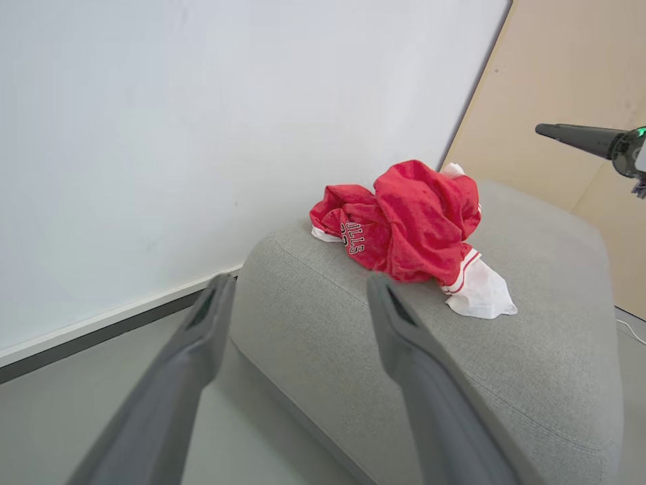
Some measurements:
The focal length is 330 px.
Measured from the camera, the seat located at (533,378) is 38.3 centimetres away.
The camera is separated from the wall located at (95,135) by 45.8 centimetres.
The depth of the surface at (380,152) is 119.7 centimetres.
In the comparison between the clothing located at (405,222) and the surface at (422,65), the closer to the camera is the clothing located at (405,222).
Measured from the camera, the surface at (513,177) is 143.0 centimetres away.
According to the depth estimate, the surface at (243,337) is 56.8 centimetres from the camera.
